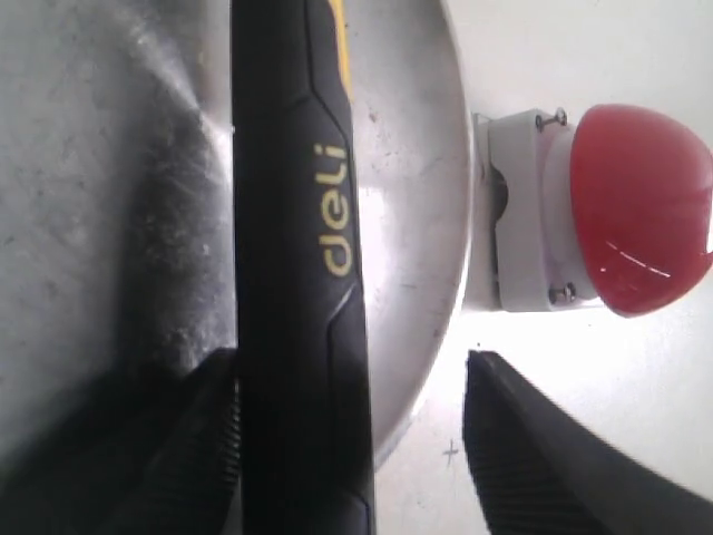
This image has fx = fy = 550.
[request] To widen the gap between the handle and the red button at [642, 169] by nudging only the red button at [642, 169], which side of the red button at [642, 169] do you touch, left or right, in the camera's view?
Options: right | left
[reply] left
[request] If the handle and the red button at [642, 169] swapped places, which one would move leftward in the picture, the red button at [642, 169] or the handle?
Options: the handle | the red button
[reply] the red button
[request] Sliding a ruler held flat across the picture from its bottom edge upward, which of the handle or the red button at [642, 169] does the ruler reach first?
Options: the red button | the handle
[reply] the handle
[request] If the red button at [642, 169] were put where the handle is and the handle where the red button at [642, 169] is, would the handle be moving away from the camera?
Options: no | yes
[reply] yes
